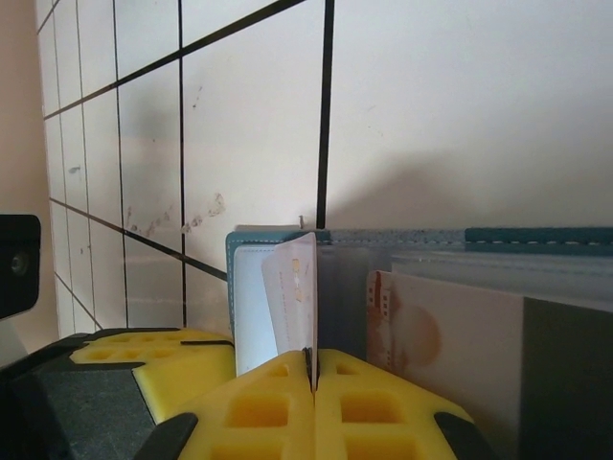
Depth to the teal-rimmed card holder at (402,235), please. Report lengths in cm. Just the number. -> 9.5
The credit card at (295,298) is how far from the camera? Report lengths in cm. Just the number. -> 10.0
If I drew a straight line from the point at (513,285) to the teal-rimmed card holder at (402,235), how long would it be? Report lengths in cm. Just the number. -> 2.9
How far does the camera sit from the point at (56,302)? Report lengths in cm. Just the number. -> 52.5
